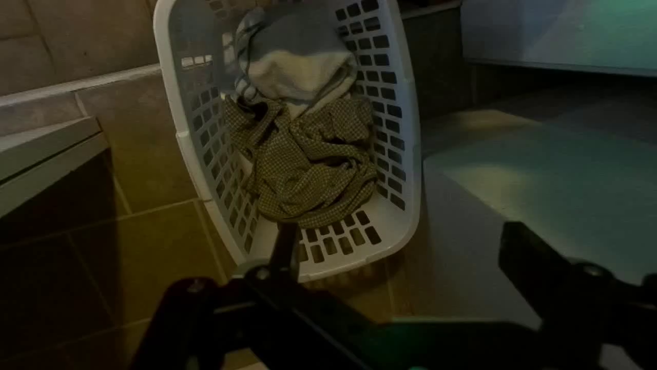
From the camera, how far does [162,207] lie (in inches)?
43.57

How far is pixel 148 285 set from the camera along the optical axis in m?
1.195

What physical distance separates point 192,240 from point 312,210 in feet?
1.263

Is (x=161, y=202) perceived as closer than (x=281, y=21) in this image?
No

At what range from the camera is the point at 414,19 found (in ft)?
3.605

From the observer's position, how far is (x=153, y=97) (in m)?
1.000

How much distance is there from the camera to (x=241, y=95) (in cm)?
98.6

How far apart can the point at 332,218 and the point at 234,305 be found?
3.300 ft

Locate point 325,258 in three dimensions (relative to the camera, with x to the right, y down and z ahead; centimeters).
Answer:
(-1.4, 19.3, 101.9)

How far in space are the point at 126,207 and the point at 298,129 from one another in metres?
0.550

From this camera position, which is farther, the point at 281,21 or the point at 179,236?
the point at 179,236

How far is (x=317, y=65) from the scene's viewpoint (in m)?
0.965

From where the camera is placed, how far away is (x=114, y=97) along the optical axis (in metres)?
0.982

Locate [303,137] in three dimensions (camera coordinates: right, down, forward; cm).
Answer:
(-7.6, -13.4, 103.7)

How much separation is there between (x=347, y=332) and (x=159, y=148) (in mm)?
1084

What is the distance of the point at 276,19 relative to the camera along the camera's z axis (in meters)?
0.913

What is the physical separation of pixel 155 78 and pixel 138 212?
0.389 meters

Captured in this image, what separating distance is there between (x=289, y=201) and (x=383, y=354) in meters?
1.019

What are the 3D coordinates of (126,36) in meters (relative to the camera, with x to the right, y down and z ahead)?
(-0.518, -0.382, 0.957)

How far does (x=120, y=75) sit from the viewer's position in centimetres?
97.8
